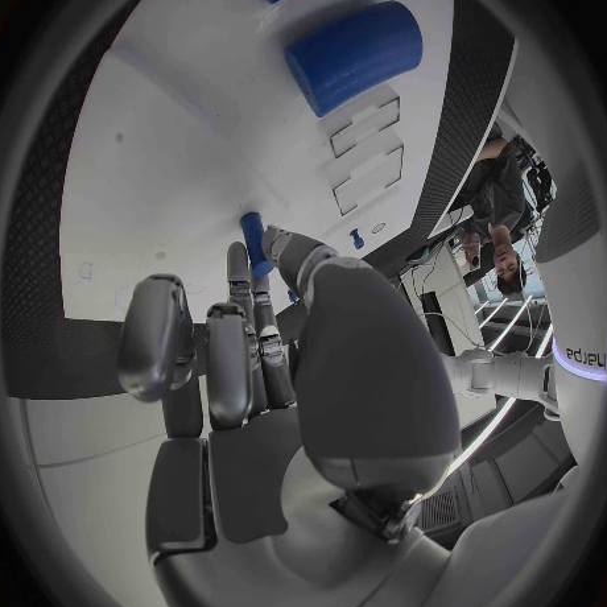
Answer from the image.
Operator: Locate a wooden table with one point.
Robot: I don't see a wooden table.
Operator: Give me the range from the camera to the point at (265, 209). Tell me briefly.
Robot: Somewhere near 14.0 centimeters.
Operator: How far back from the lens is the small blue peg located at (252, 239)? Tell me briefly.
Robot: Approximately 12.4 centimeters.
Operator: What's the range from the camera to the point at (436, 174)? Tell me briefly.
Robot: Looks like 19.3 centimeters.
